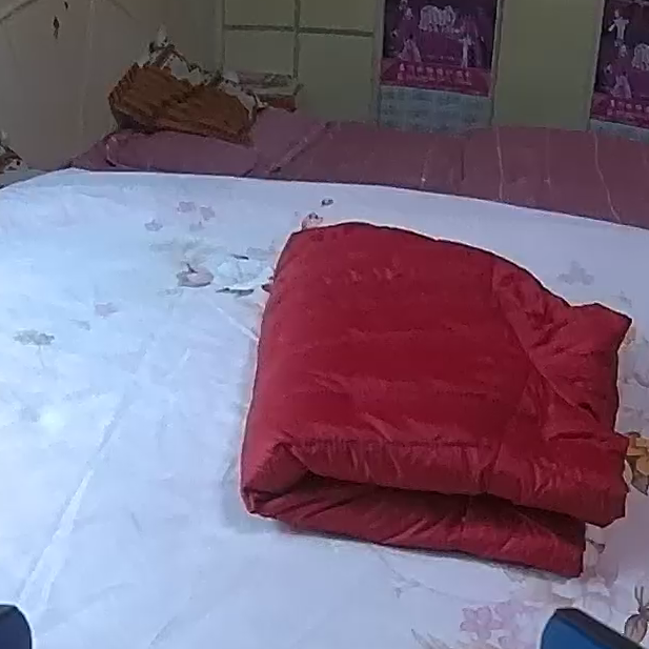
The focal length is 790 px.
Would the test x < width / 2 evaluate to true for the pink cover at (609,178)?
A) yes B) no
B)

Sorting detections by x descending, would the pink cover at (609,178) come after or before an object sitting exactly at the image centre?
A) after B) before
B)

Sliding the red quilted garment at (433,401) straight sideways out of the frame, which way is the shorter trip, right or left?
A) left B) right
B)

